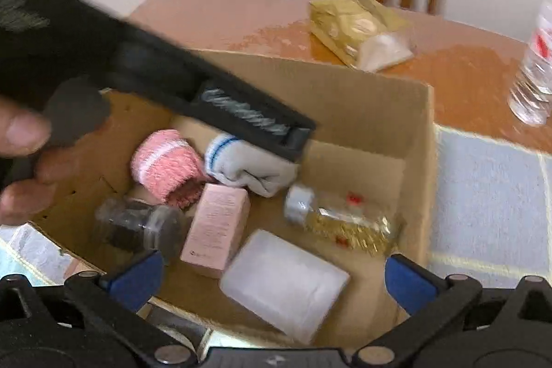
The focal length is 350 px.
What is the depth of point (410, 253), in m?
0.205
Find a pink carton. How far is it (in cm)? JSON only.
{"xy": [216, 230], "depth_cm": 28.5}
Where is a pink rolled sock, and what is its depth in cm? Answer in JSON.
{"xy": [167, 167], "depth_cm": 31.8}
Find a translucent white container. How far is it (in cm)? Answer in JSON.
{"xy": [285, 290], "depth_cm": 23.9}
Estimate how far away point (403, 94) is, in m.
0.269
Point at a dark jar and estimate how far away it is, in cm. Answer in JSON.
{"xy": [134, 226], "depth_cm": 27.0}
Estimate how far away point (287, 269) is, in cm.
24.8
